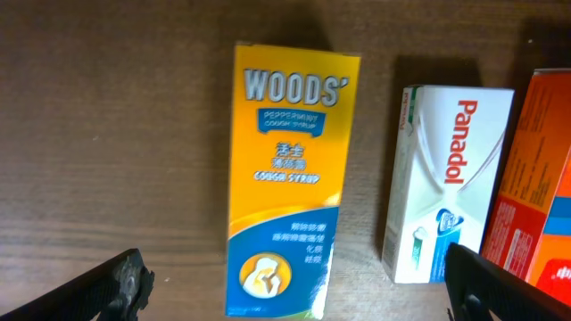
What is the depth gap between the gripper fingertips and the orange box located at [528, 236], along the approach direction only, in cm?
6.3 centimeters.
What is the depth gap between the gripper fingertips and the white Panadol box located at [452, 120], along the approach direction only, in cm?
8.1 centimeters.
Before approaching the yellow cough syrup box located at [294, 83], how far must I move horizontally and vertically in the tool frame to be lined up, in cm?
Right 0.5 centimeters, up 4.8 centimeters.
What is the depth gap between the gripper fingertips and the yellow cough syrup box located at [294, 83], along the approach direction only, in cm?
6.3 centimeters.
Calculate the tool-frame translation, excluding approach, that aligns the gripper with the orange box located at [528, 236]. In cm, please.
Right 14.4 centimeters, down 4.0 centimeters.
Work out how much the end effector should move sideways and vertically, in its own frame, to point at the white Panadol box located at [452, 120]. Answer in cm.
Right 9.3 centimeters, up 2.5 centimeters.
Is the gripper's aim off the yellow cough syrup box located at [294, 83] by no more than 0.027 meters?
No.
